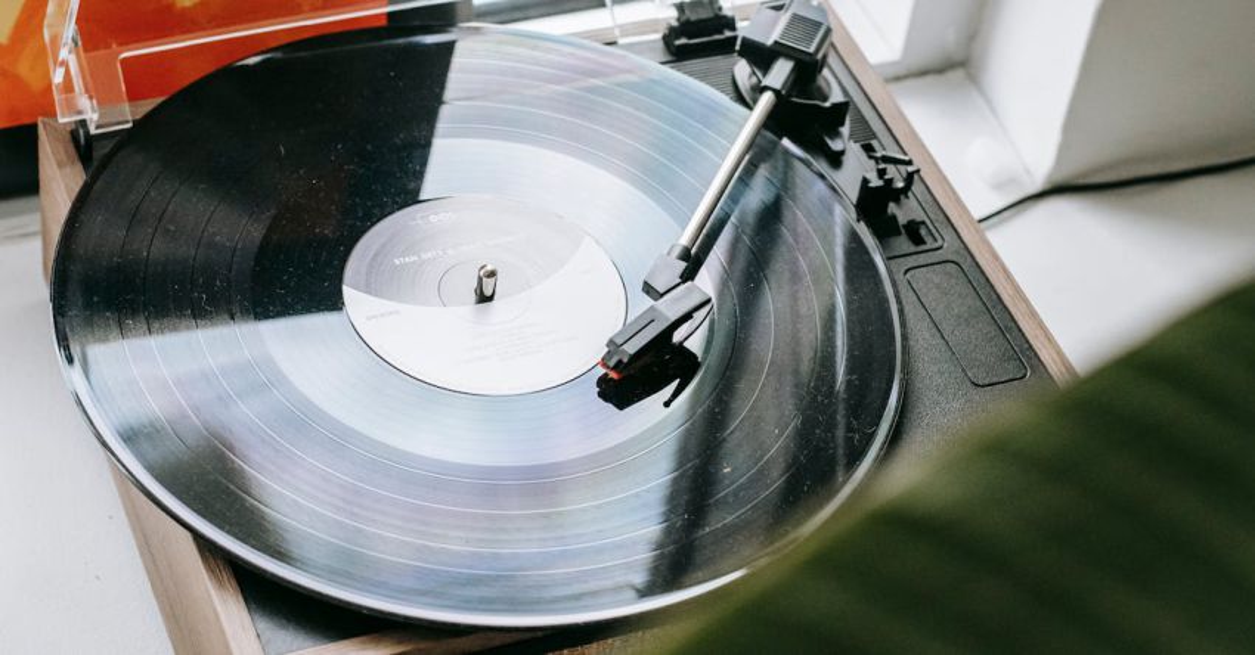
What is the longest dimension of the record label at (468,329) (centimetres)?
That's around 10.0 cm.
